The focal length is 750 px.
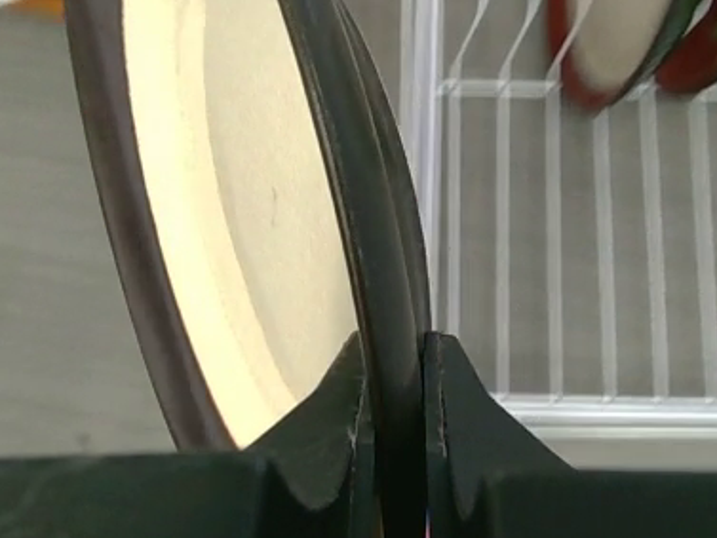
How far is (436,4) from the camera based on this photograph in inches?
19.56

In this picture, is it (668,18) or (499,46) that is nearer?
(668,18)

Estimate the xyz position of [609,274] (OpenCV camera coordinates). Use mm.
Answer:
(154, 3, 446)

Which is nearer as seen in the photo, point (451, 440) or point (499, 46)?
point (451, 440)

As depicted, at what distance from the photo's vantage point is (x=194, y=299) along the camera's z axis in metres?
0.248

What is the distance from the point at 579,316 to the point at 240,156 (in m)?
0.292

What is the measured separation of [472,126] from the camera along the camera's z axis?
0.476m

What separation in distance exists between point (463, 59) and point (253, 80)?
0.328 meters

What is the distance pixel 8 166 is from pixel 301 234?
38.4 cm

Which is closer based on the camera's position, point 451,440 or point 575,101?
point 451,440

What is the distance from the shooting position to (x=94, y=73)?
0.235 meters

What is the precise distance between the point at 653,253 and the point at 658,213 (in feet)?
0.086

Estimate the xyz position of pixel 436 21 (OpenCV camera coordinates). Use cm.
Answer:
(5.3, -16.6, 49.4)

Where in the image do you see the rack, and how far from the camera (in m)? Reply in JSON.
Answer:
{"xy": [704, 301], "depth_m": 0.436}

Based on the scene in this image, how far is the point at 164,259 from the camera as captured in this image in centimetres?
25.3

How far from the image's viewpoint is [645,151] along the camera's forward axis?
1.511 feet

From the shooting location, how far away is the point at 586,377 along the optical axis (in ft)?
1.424

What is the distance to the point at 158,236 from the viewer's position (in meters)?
0.253
